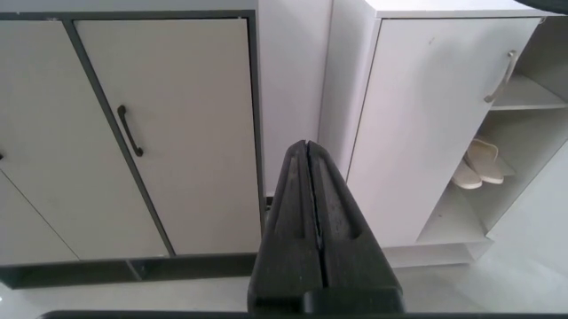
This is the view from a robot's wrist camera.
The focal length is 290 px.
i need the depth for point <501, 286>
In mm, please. 924
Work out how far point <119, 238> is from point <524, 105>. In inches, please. 39.0
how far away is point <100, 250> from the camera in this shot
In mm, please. 781
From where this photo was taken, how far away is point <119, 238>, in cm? 74.8
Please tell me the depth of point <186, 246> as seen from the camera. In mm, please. 785
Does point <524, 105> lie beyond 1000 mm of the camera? no
